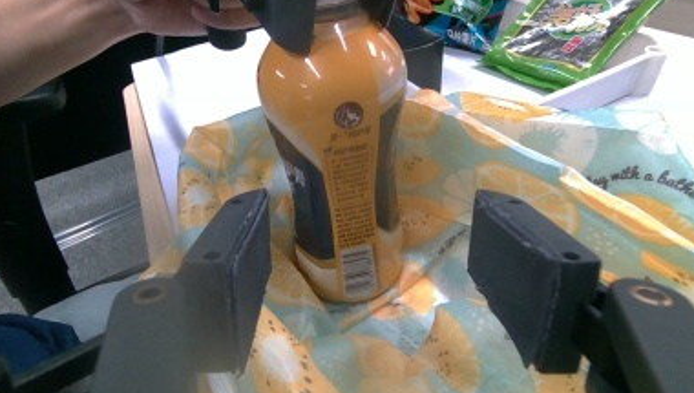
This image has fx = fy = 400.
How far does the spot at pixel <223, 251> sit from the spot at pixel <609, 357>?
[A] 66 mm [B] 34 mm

A

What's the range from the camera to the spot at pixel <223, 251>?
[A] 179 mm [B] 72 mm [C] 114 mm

B

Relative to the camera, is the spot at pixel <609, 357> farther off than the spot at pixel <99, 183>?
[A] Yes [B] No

B

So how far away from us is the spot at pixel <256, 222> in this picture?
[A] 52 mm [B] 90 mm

B

